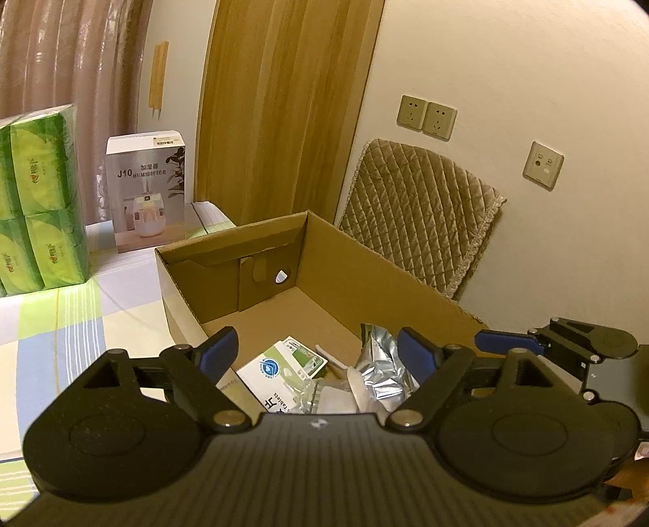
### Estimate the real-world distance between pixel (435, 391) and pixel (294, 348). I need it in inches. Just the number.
10.8

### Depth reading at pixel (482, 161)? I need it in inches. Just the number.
25.2

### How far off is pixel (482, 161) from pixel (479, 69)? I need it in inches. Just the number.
9.5

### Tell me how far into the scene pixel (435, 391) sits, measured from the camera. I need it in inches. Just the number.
2.8

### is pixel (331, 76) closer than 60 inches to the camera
Yes

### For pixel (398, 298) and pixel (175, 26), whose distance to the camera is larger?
pixel (175, 26)

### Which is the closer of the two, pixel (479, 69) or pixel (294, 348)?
pixel (294, 348)

